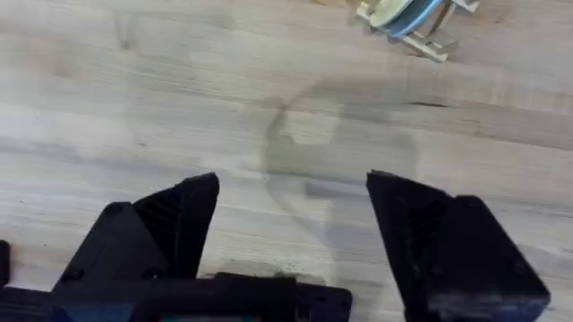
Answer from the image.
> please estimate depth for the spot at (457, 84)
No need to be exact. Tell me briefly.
Roughly 0.43m.
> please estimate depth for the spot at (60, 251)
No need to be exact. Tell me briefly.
Roughly 0.47m.
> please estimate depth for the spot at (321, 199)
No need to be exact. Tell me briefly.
Roughly 0.45m.
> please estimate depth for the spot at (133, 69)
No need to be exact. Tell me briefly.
Roughly 0.43m.
